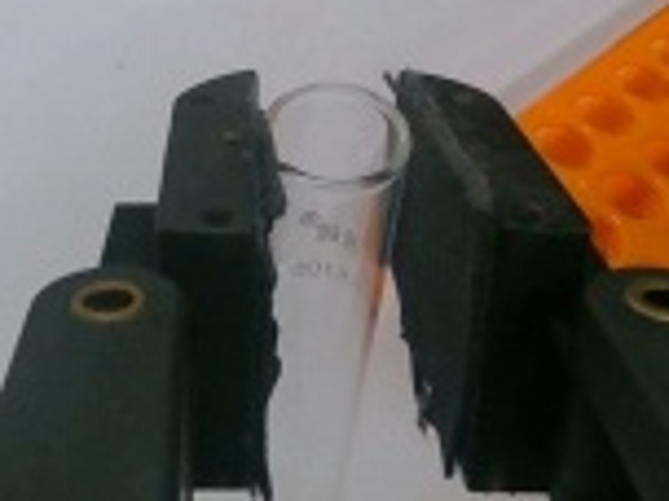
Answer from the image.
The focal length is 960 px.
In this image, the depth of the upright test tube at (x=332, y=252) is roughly 101mm.
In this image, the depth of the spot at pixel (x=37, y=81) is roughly 324mm.
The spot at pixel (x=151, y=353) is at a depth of 68mm.
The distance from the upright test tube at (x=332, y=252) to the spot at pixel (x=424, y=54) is 281mm.
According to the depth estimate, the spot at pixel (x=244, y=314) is 84mm from the camera.
